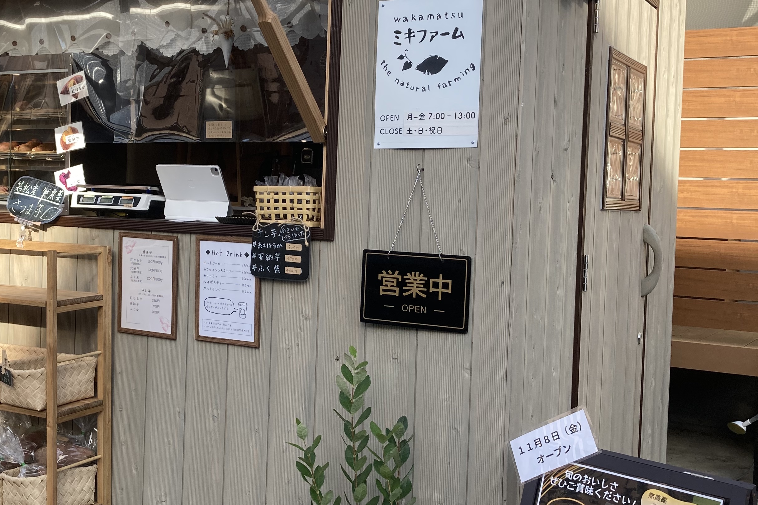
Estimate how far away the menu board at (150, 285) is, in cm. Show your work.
Edges: (149, 233), (147, 336)
Physical size ≈ 32.5 cm
Size in pixels = √((149 − 147)² + (336 − 233)²) = 103 px
Focal length ≈ 1010 px
Depth = focal length × physical size / size in pixels = 1010 × 32.5 / 103 = 318.7 cm
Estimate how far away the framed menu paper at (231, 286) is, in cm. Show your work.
Edges: (228, 241), (227, 343)
Physical size ≈ 30.4 cm
Size in pixels = √((228 − 227)² + (343 − 241)²) = 102 px
Depth = focal length × physical size / size in pixels = 1010 × 30.4 / 102 = 301.0 cm
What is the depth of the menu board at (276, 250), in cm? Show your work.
Edges: (251, 250), (309, 250)
Physical size ≈ 16.8 cm
Size in pixels = 309 − 251 = 58 px
Depth = focal length × physical size / size in pixels = 1010 × 16.8 / 58 = 292.6 cm
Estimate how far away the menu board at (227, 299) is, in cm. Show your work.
Edges: (227, 241), (226, 342)
Physical size ≈ 30.2 cm
Size in pixels = √((227 − 226)² + (342 − 241)²) = 101 px
Depth = focal length × physical size / size in pixels = 1010 × 30.2 / 101 = 302.0 cm
